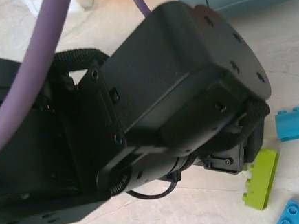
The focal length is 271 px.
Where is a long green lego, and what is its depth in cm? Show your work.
Location: (263, 178)
Edge pixels: (253, 208), (266, 148)
Apparent size = sqrt((266 - 253)^2 + (208 - 148)^2) = 61 px
Real size: about 6.4 cm
Distance from the camera = focal length * real size / apparent size = 271 * 6.4 / 61 = 28.4 cm
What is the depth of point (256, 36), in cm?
33.0
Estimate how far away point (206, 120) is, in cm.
12.7
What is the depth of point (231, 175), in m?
0.327
